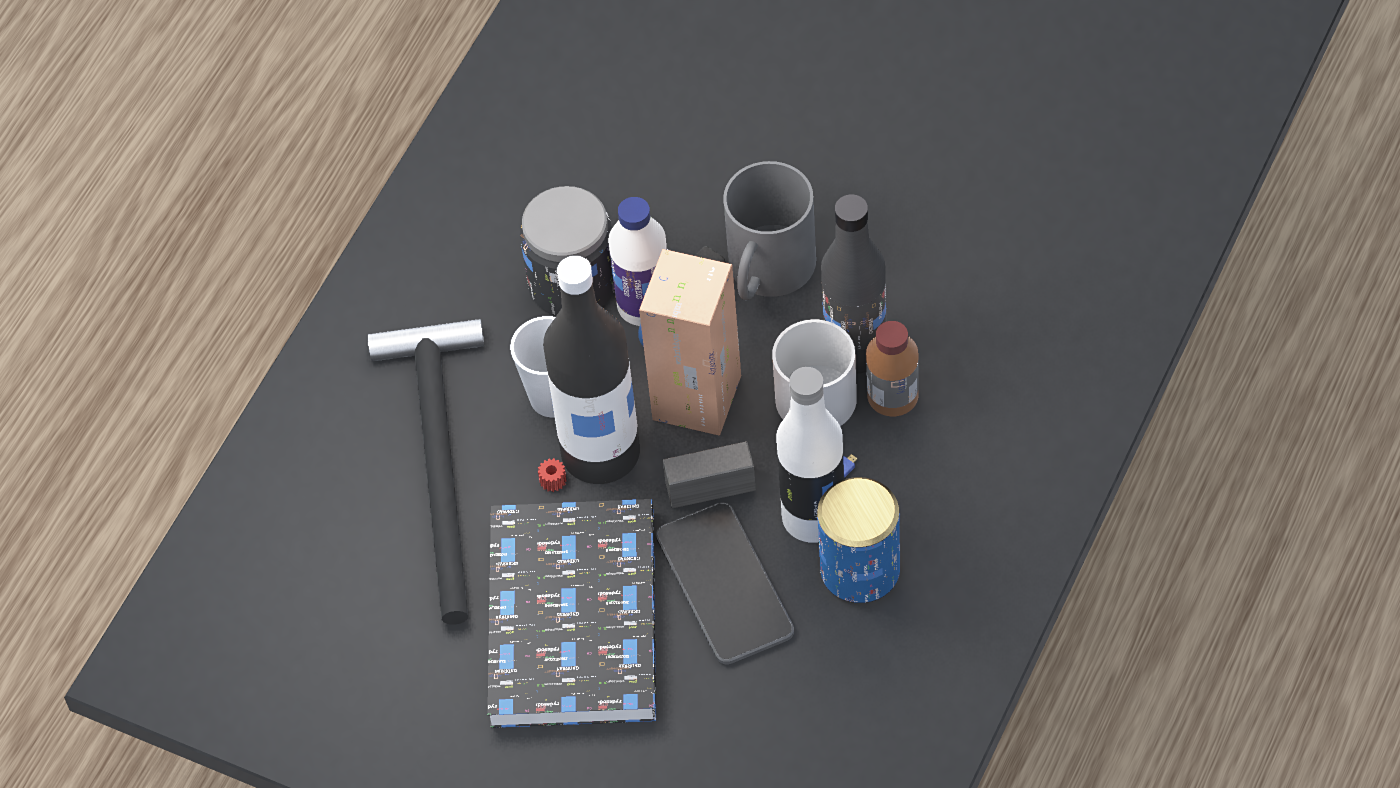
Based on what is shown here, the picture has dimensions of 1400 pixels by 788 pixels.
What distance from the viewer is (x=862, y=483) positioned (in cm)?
331.7

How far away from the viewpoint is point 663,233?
3.478m

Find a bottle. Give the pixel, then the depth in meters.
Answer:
(854,278), 3.388 meters

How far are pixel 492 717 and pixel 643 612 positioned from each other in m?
0.170

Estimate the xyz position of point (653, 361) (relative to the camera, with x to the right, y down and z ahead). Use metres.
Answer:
(-0.043, -0.030, 3.407)

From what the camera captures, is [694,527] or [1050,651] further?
[1050,651]

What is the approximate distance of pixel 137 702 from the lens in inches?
132.28

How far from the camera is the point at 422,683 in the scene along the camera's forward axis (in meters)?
3.354

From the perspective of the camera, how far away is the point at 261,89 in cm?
450.8

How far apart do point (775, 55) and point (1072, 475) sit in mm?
582

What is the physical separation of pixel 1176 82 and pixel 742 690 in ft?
2.667

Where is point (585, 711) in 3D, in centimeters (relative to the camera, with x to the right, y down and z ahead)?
(-10.4, 28.8, 330.6)

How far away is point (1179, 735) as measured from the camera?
3.955 meters

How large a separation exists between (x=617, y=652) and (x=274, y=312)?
3.709ft

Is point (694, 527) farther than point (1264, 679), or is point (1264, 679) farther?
point (1264, 679)

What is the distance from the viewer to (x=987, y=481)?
3439mm

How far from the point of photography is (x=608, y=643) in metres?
3.338

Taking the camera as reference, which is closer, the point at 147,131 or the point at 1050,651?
the point at 1050,651
